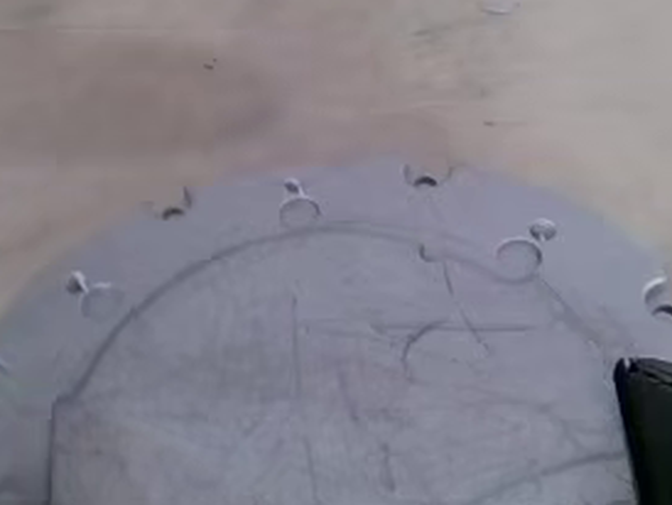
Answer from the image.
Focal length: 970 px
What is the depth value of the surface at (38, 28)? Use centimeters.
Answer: 21 centimeters
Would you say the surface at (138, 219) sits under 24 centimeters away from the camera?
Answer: yes
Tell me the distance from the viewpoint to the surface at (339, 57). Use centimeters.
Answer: 18 centimeters
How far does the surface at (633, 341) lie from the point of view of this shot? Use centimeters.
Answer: 11 centimeters
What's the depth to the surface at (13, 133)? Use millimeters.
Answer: 192 millimeters
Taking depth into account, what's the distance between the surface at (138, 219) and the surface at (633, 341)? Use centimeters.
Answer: 6 centimeters
